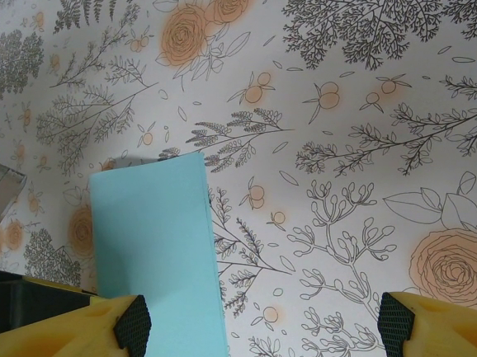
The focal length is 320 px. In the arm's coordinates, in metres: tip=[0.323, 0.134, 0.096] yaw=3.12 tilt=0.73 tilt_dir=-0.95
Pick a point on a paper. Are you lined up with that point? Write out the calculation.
Paper: pixel (155, 260)
Going straight down, the gripper lands at: (339, 271)
Error right in the image ≈ -0.127 m
Error up in the image ≈ 0.001 m
Image right, in the arm's axes = (cos(yaw), sin(yaw)) = (cos(3.12), sin(3.12)) = (-1.000, 0.022)
Image up, in the arm's axes = (-sin(yaw), cos(yaw)) = (-0.022, -1.000)
Move = error right × image right + error up × image up = -0.127 × (-1.000, 0.022) + 0.001 × (-0.022, -1.000) = (0.127, -0.004) m
Target = tip + move = (0.323, 0.134) + (0.127, -0.004) = (0.450, 0.130) m
Length of the move = √(0.127² + (-0.004)²) = 0.127 m
Lined up (within 0.02 m)? 0.127 ≥ 0.02, so no
